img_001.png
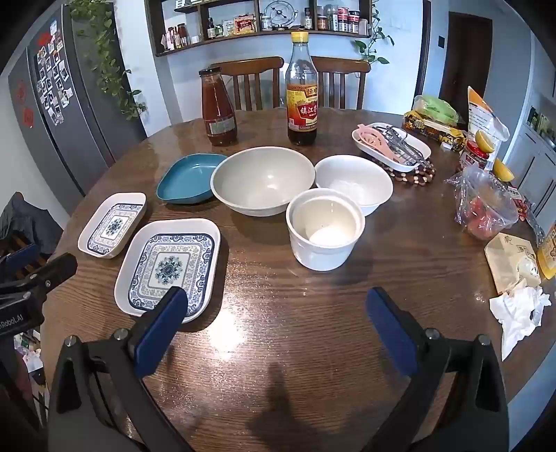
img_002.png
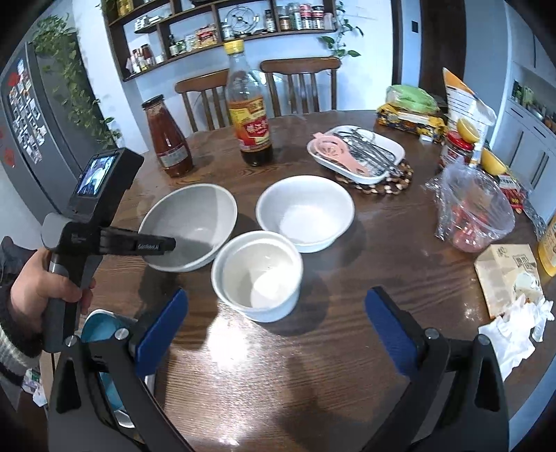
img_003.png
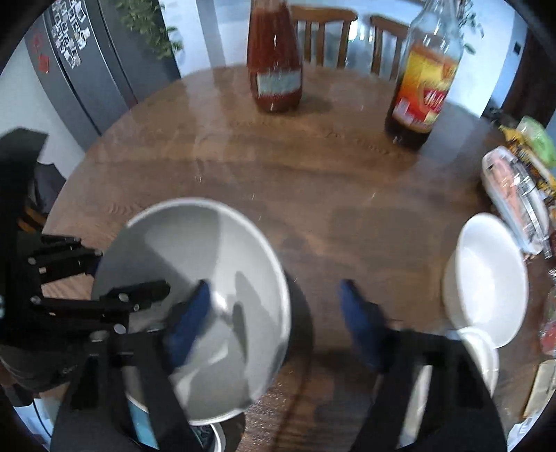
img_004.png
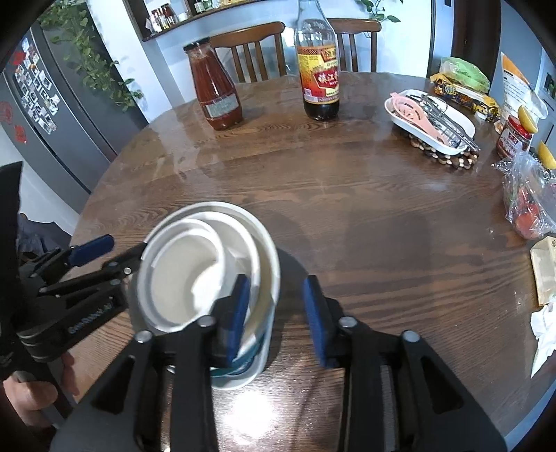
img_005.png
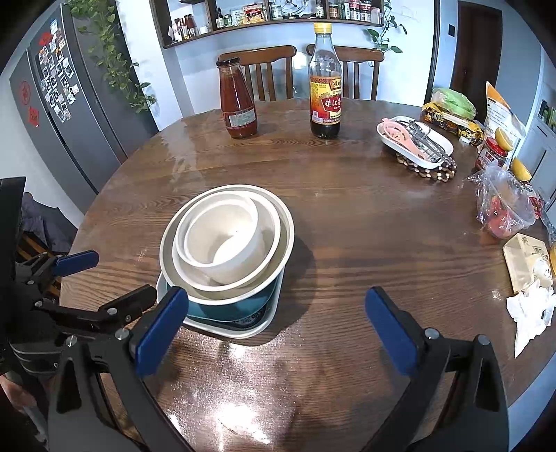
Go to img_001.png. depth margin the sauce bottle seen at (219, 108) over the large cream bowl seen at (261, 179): 0.056 m
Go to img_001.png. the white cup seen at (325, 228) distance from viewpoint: 0.269 m
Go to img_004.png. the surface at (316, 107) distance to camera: 0.308 m
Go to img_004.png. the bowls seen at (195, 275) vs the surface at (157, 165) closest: the bowls seen at (195, 275)
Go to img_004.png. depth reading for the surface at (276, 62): 0.925 m
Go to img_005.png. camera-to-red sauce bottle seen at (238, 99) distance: 0.373 m
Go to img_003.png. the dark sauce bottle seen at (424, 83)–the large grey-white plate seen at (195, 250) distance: 0.267 m
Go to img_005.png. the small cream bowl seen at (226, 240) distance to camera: 0.244 m
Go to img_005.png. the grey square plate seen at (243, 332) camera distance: 0.184 m
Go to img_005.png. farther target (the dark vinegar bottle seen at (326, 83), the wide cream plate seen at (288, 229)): the dark vinegar bottle
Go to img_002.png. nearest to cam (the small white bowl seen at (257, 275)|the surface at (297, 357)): the surface at (297, 357)
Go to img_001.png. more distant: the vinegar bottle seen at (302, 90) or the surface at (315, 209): the vinegar bottle seen at (302, 90)
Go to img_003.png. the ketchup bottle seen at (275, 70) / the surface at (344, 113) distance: 0.118 m
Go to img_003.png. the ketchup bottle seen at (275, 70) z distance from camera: 0.205 m
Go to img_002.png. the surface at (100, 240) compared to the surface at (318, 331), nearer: the surface at (100, 240)
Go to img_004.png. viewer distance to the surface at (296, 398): 0.147 m
